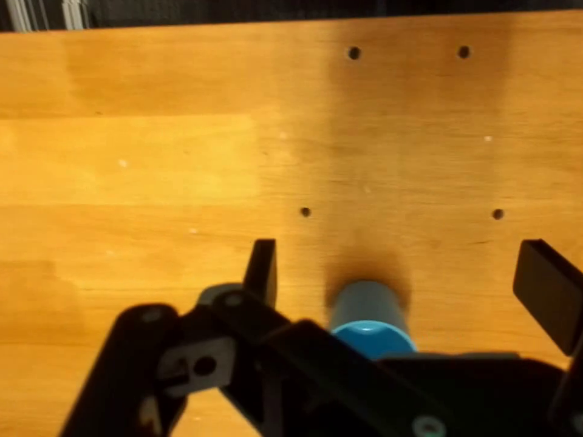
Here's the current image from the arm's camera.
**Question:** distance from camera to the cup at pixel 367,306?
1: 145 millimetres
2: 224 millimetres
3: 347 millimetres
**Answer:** 3

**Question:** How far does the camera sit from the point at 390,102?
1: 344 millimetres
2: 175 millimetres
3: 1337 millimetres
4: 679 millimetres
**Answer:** 1

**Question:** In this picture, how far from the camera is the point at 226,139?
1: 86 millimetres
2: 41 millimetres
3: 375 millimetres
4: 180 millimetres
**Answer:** 3

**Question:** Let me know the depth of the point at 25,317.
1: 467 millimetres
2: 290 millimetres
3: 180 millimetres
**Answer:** 1

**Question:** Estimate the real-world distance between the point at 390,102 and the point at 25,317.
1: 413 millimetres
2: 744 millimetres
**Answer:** 1

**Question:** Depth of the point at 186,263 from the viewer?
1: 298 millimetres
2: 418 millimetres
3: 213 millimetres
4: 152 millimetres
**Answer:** 2

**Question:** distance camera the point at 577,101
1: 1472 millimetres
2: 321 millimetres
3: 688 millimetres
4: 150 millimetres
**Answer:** 2

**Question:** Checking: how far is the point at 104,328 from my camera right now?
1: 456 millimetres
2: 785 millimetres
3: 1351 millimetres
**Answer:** 1

